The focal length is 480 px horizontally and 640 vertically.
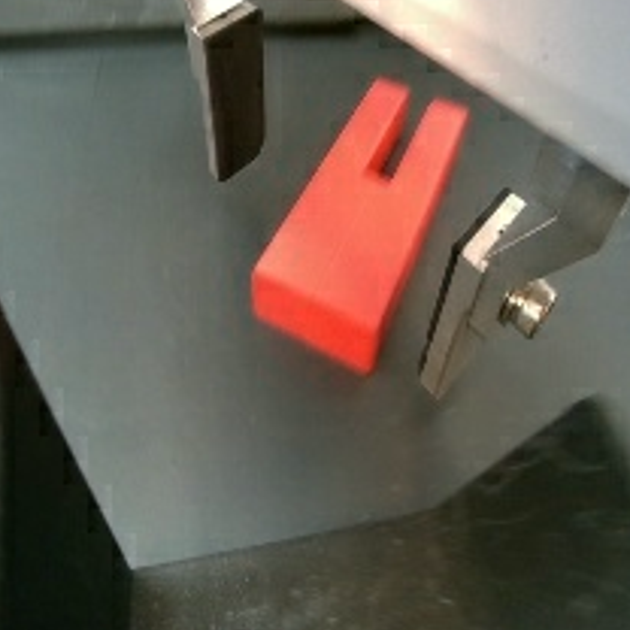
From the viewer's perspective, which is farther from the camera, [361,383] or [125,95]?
[125,95]

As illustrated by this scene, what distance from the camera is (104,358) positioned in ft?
0.46

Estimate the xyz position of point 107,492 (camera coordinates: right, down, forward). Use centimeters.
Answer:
(-5.3, 3.4, 11.7)

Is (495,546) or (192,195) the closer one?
(495,546)

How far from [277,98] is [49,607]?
19.2 centimetres

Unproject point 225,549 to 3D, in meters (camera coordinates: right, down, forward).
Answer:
(-0.021, 0.042, 0.111)

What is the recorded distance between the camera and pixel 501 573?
97mm

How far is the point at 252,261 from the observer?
16.4cm

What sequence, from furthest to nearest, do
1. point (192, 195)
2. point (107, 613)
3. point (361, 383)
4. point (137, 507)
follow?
point (192, 195)
point (361, 383)
point (137, 507)
point (107, 613)

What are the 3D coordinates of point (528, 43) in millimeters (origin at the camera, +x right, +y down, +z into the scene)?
(30, -29, 69)

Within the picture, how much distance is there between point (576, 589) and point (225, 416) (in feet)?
0.29

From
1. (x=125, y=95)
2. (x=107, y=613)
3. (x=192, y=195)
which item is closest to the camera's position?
(x=107, y=613)

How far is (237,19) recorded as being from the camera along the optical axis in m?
0.13

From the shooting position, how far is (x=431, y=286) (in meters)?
0.16

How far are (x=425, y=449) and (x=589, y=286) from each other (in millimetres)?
82

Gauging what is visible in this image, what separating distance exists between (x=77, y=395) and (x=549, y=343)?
144 millimetres

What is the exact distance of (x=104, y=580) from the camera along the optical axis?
8.3cm

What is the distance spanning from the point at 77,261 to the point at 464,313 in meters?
0.13

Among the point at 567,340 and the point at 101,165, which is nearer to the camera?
the point at 567,340

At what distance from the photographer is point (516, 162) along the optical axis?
0.667ft

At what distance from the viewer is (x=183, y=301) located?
0.15 meters

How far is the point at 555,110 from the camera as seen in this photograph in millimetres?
70

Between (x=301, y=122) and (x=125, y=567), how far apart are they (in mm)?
158
